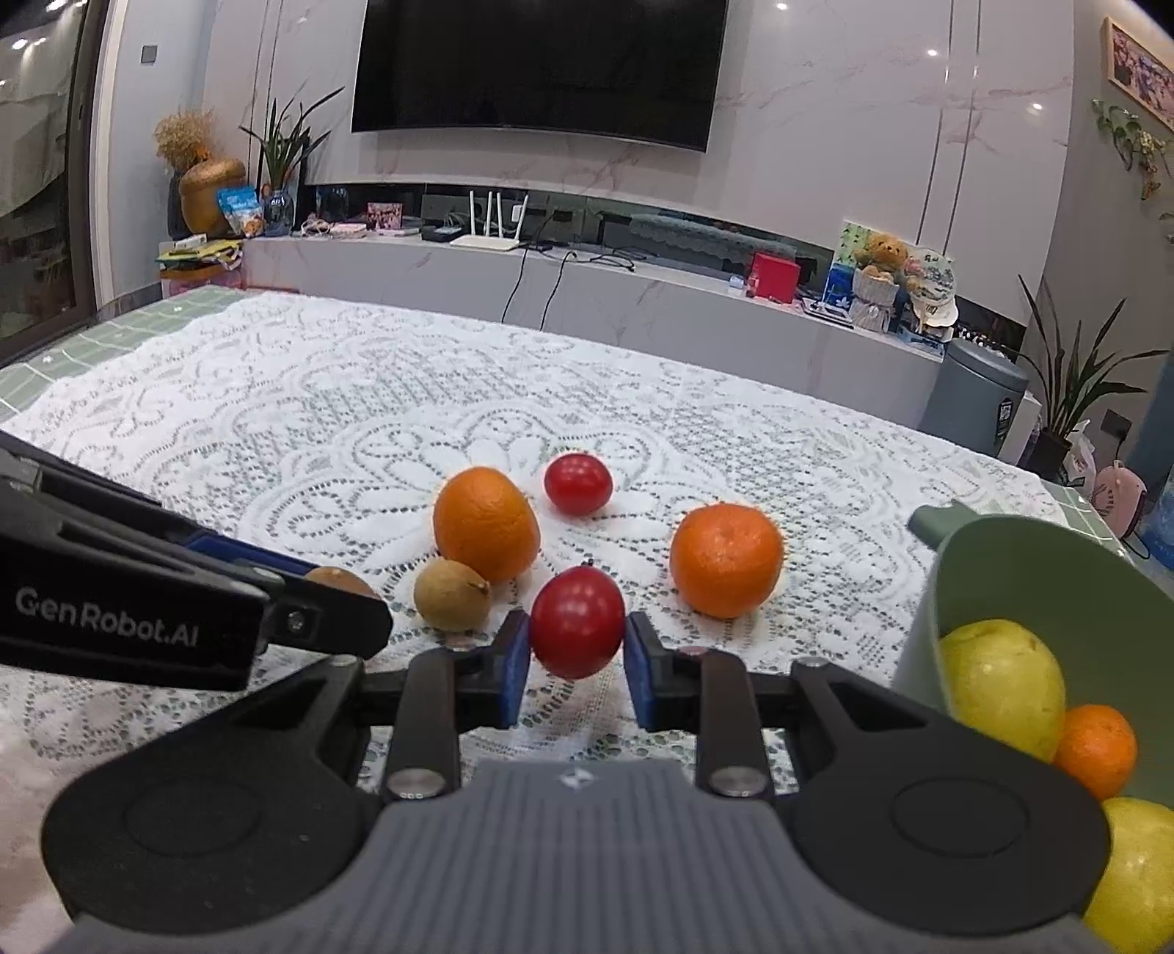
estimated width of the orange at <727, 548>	4.5 centimetres
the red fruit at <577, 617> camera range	14.0 centimetres
